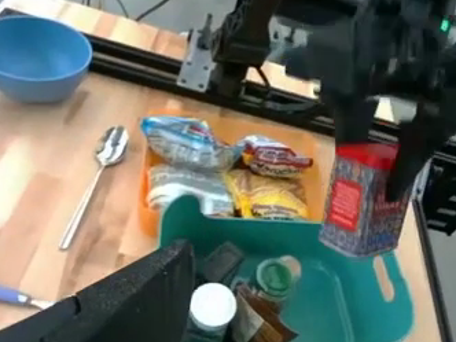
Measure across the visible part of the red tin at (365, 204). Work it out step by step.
Real size ≈ 9.2 cm
Edges: (356, 256), (378, 141)
Size in the image = sqrt((378 - 356)^2 + (256 - 141)^2) = 117 px
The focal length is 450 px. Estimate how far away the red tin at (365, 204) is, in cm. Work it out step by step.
Distance from the camera = focal length * real size / size in the image = 450 * 9.2 / 117 = 35.4 cm
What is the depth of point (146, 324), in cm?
7.9
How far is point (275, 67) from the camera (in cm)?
91.1
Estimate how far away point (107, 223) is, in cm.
56.8
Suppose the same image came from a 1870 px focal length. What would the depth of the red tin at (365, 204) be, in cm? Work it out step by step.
Distance from the camera = focal length * real size / size in the image = 1870 * 9.2 / 117 = 147.0 cm
